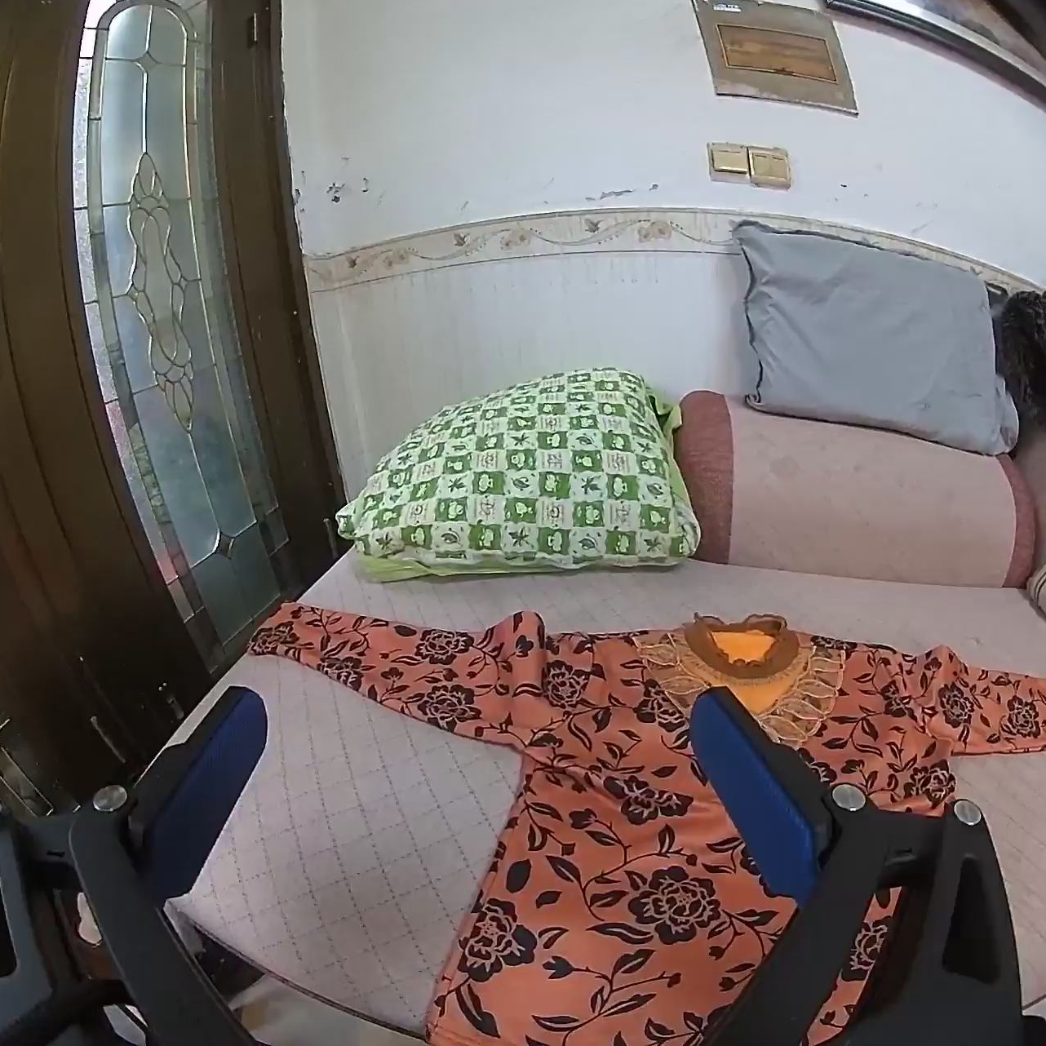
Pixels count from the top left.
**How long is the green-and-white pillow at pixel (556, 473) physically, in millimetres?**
479 mm or so.

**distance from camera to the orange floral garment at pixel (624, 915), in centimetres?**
28.6 cm or so.

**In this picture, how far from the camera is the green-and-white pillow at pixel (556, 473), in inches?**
Maybe 27.5 in.

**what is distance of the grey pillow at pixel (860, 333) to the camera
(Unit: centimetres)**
63.8 cm, roughly.

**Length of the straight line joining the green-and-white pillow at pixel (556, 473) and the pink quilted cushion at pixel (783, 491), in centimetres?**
Just about 38.8 cm.

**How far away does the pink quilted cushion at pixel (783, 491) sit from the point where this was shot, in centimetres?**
It's roughly 69.8 cm from the lens.

